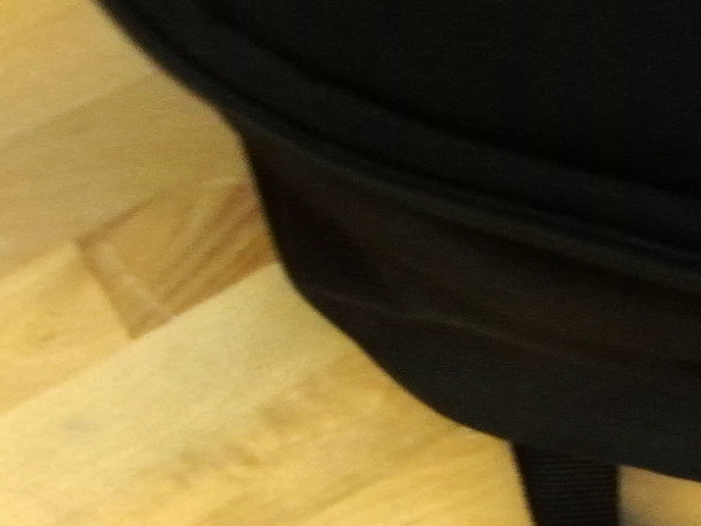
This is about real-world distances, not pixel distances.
The distance from the spot at pixel (x=396, y=393) to the spot at pixel (x=645, y=119) is 124 mm.
The z-distance from the camera to the spot at pixel (x=442, y=514) is 231 mm.
The range from the camera to the spot at pixel (x=399, y=397) is 239 mm.
In the comparison between the spot at pixel (x=645, y=119) and the spot at pixel (x=243, y=253), the closer to the camera is the spot at pixel (x=645, y=119).
The estimated depth of the spot at pixel (x=396, y=393) from the camera is 240 mm.
From the look of it, the spot at pixel (x=46, y=33) is 270 mm from the camera.
